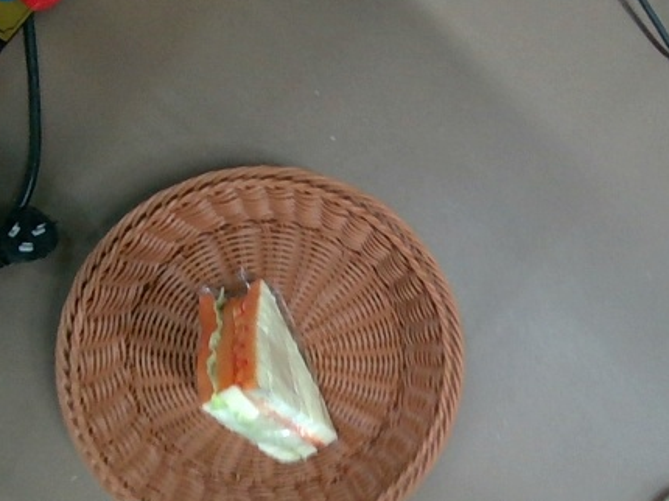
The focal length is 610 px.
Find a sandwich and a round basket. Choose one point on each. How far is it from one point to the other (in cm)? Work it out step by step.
Sandwich: at (260, 374), depth ≈ 36.9 cm
Round basket: at (389, 455), depth ≈ 49.0 cm
Offset across the image ≈ 11.1 cm
Depth offset = 49.0 - 36.9 = 12.1 cm
Straight-line distance = sqrt(offset across the image^2 + depth offset^2) = sqrt(11.1^2 + 12.1^2) = 16.4 cm
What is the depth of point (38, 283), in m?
0.46
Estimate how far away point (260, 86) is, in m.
0.46
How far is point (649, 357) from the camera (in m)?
0.55
